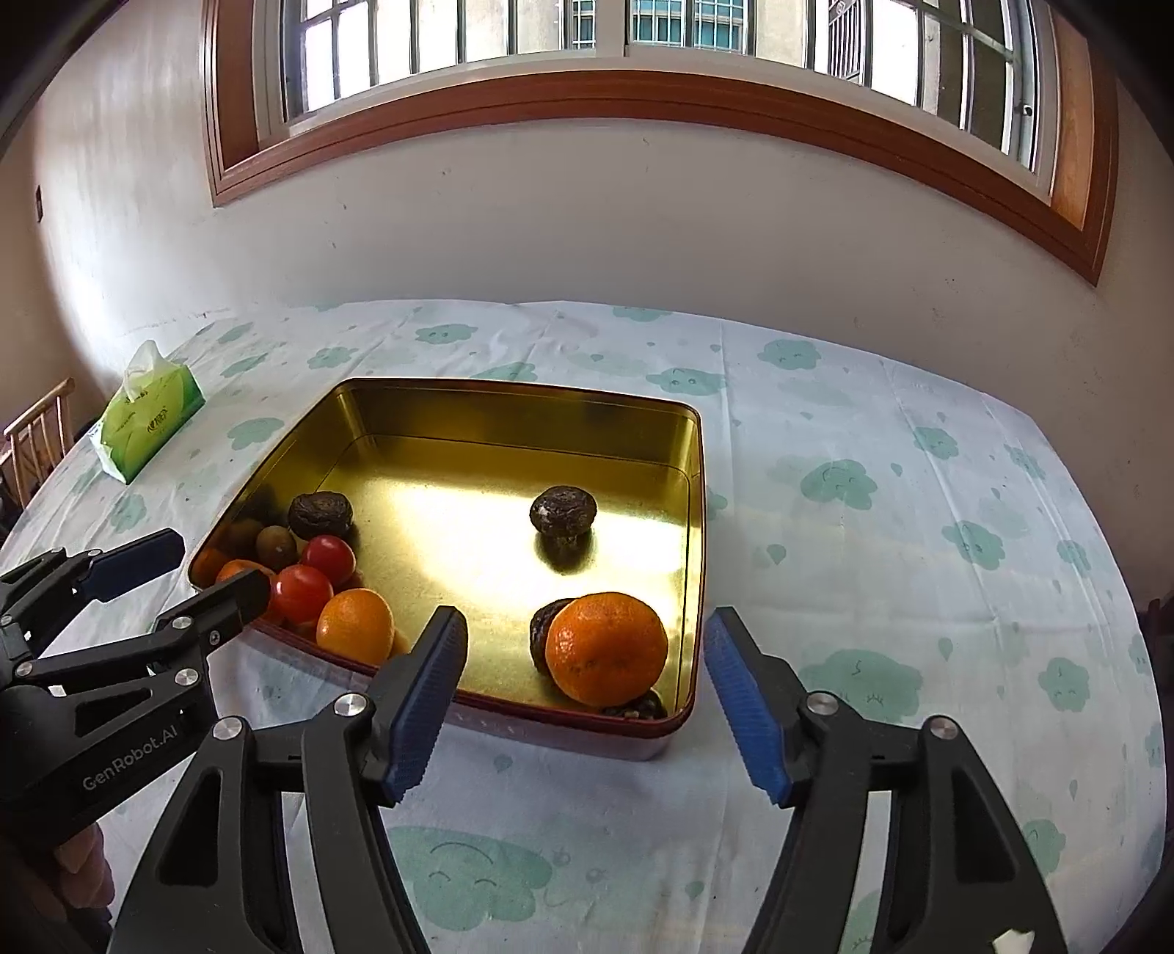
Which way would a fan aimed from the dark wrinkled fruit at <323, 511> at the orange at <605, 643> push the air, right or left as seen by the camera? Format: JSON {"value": "right"}
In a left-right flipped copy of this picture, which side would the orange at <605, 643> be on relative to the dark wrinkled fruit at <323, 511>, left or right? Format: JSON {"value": "left"}
